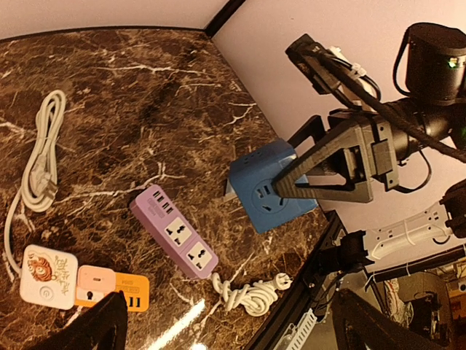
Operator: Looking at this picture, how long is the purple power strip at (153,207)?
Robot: 160 mm
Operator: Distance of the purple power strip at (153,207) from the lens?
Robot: 349 mm
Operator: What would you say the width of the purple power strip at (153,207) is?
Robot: 56 mm
